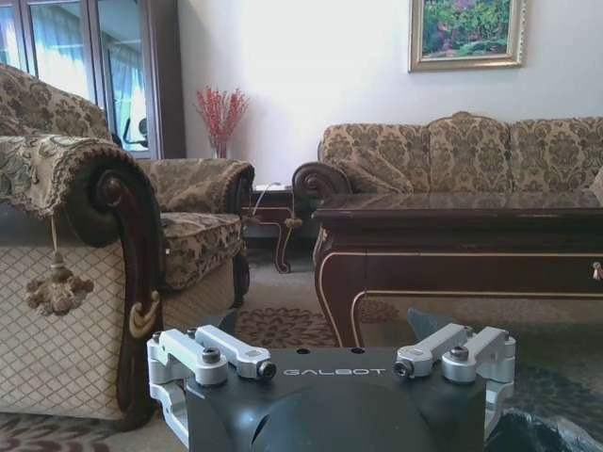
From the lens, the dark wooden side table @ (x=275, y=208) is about 218.4 cm away.
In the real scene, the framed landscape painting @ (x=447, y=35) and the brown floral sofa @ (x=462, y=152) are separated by 91.6 cm, point to point.
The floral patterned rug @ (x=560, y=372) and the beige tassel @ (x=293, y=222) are 141.2 cm apart.
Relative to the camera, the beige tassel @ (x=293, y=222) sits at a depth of 214.3 cm.
